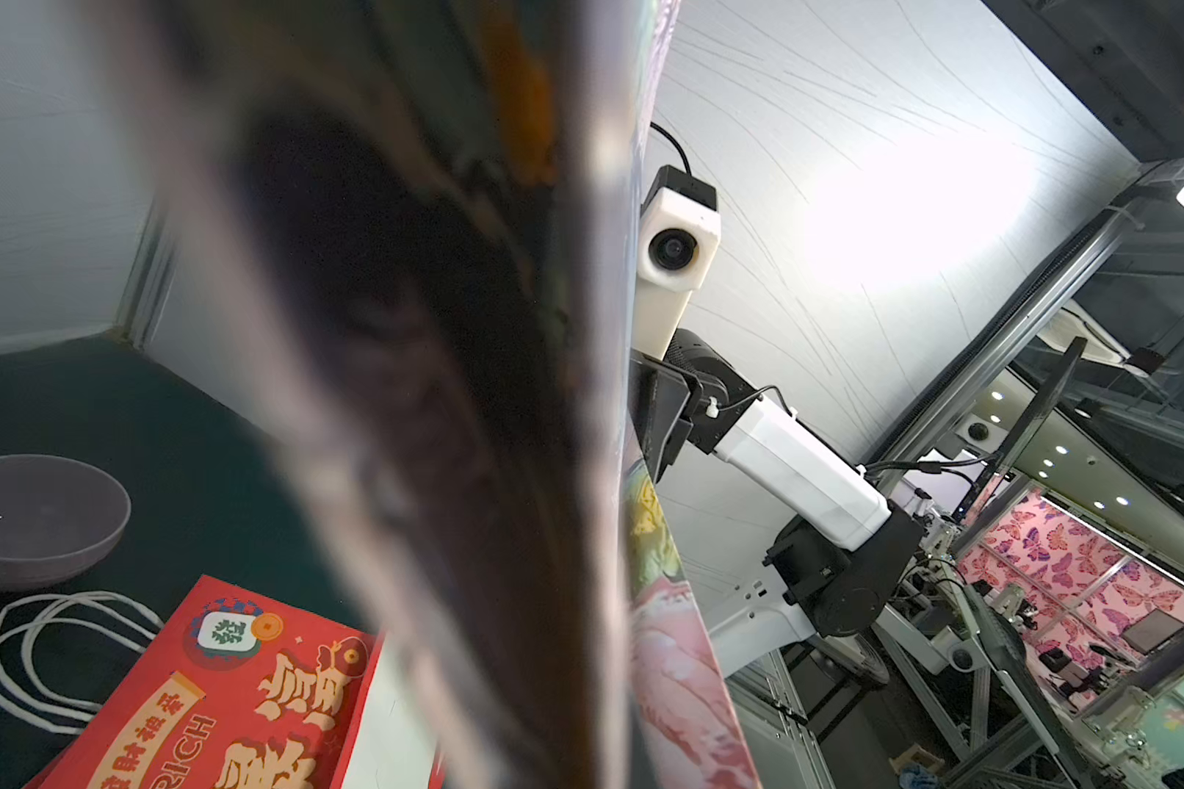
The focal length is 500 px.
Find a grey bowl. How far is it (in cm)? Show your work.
Position in the image: (22, 519)
Edges: (23, 454), (23, 591)
Apparent size = 591 - 454 = 137 px
Real size ≈ 11.5 cm
Depth = focal length * real size / apparent size = 500 * 11.5 / 137 = 42.0 cm
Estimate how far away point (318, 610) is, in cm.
53.6
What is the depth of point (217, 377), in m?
0.734
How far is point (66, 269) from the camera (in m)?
0.589
